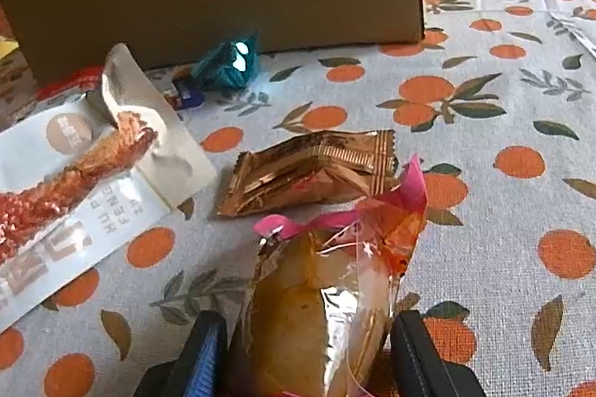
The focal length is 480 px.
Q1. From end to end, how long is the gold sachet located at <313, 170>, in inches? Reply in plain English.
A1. It's 2.7 in long.

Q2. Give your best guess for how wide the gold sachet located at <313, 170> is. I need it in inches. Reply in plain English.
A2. 1.0 in

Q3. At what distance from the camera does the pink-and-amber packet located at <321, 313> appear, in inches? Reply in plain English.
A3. Approximately 4.0 in.

